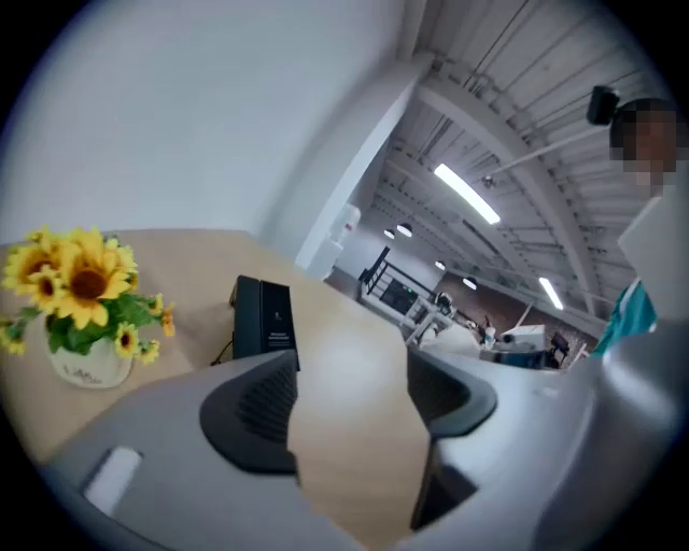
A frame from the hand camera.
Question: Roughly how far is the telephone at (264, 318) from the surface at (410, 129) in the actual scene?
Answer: About 2.75 meters apart.

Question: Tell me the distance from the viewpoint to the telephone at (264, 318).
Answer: Maybe 0.26 meters.

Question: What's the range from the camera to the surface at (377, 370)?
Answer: Maybe 0.42 meters.

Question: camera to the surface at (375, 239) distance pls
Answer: That's 4.38 meters.

